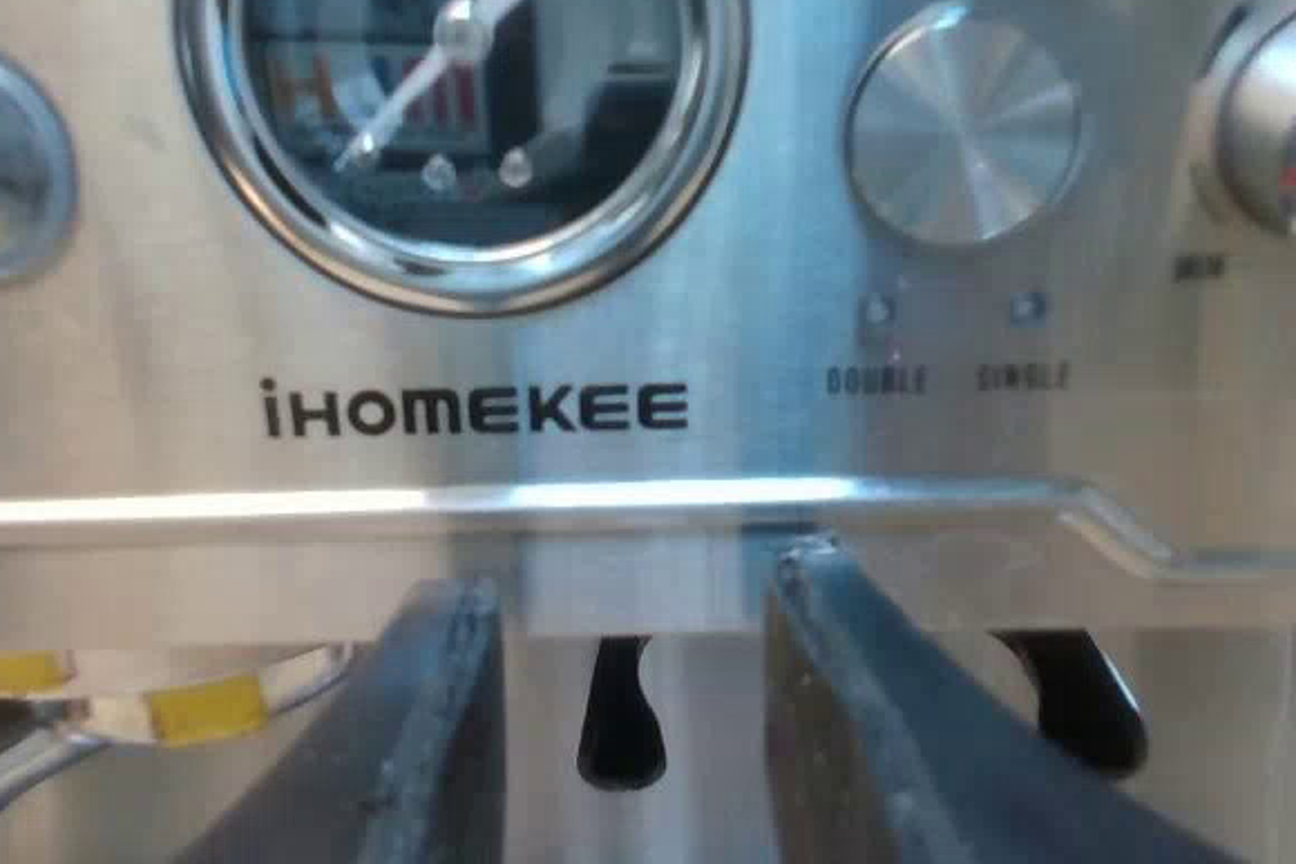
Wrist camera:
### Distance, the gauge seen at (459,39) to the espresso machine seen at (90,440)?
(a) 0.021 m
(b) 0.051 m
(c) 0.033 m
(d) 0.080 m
b

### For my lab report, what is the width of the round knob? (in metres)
0.020 m

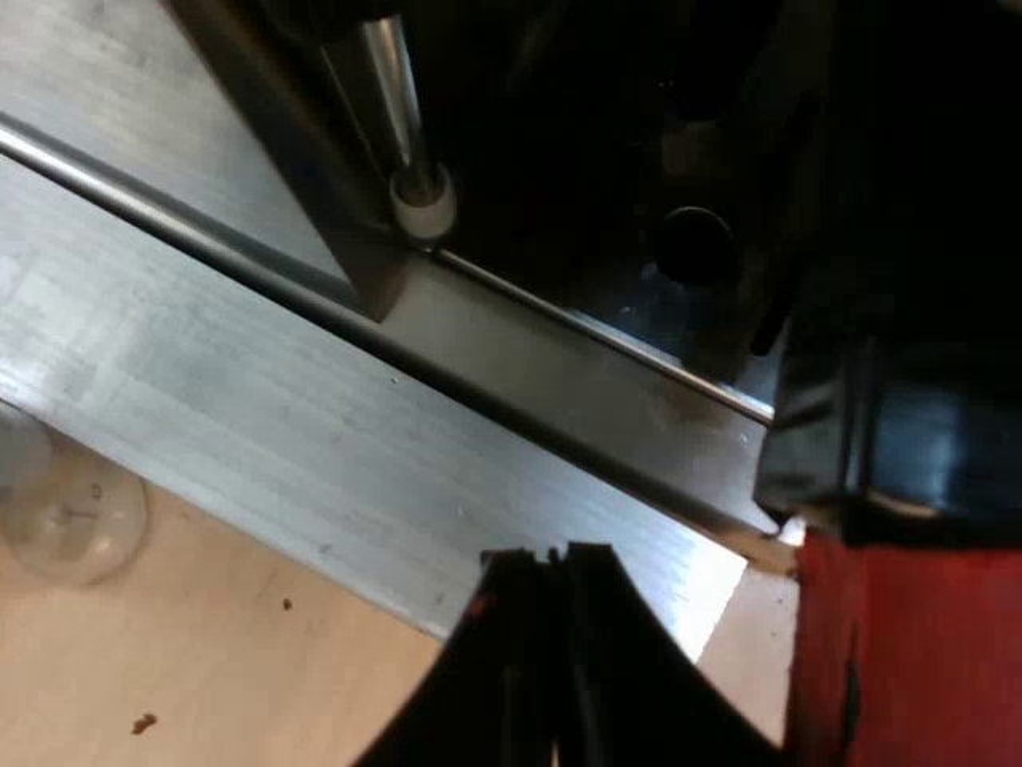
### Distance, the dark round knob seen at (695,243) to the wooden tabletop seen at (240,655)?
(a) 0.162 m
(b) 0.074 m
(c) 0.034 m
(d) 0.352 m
a

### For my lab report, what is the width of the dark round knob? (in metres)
0.020 m

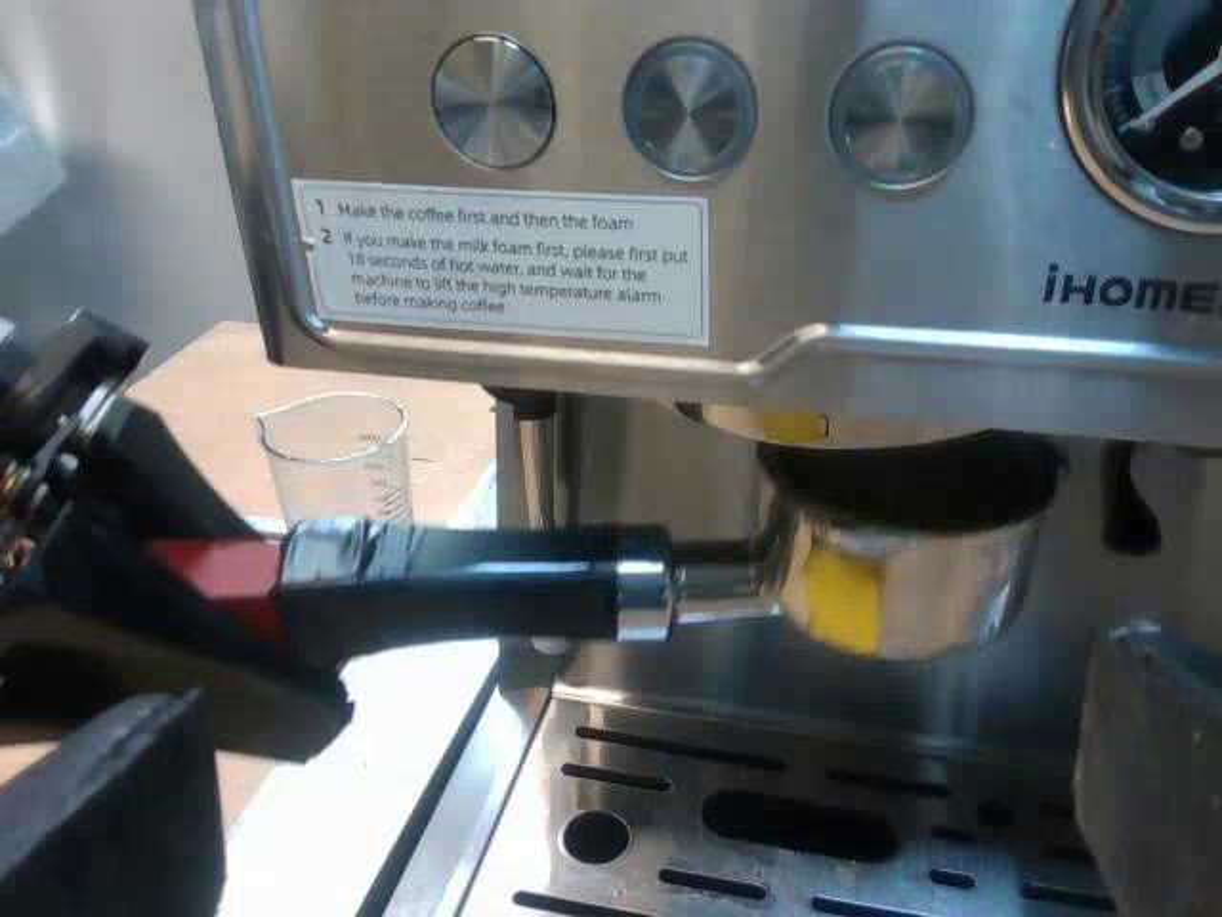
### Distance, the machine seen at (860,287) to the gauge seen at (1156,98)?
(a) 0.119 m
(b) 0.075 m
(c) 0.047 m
c

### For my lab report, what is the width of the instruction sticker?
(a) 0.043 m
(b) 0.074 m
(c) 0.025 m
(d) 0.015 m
c

